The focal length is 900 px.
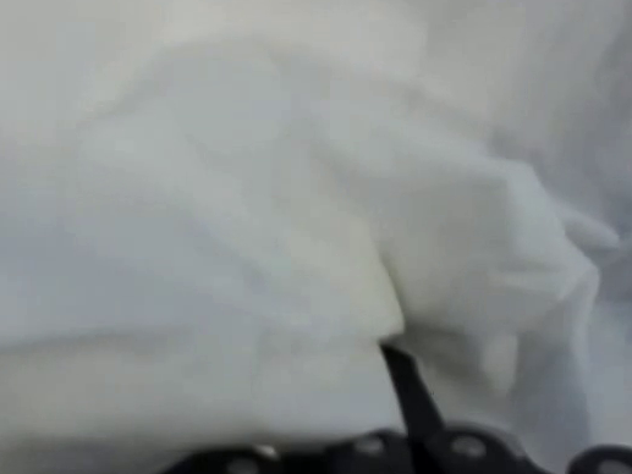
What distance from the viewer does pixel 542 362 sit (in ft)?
0.491

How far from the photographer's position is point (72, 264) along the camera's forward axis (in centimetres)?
12.9

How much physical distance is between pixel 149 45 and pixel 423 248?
5.3 centimetres

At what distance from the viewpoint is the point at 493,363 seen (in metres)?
0.150

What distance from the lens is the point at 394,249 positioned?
14.7 centimetres

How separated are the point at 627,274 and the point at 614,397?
21mm

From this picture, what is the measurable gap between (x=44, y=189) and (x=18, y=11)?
28 mm

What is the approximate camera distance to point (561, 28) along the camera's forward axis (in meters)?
0.150

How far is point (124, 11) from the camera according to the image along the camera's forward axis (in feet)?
0.450

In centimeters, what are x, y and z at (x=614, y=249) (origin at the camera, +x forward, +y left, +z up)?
(15.7, -4.9, -0.3)

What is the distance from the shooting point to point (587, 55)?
152 millimetres

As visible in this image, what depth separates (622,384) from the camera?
157 mm

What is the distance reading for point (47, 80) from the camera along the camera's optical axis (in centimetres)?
13.3

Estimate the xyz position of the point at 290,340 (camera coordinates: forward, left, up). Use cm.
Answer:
(13.5, 0.4, -1.6)

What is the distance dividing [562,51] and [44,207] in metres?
0.085

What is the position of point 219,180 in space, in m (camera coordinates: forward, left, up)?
(0.137, 0.015, 0.009)

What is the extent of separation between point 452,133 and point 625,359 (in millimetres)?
49

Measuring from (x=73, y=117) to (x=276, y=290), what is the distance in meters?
0.040
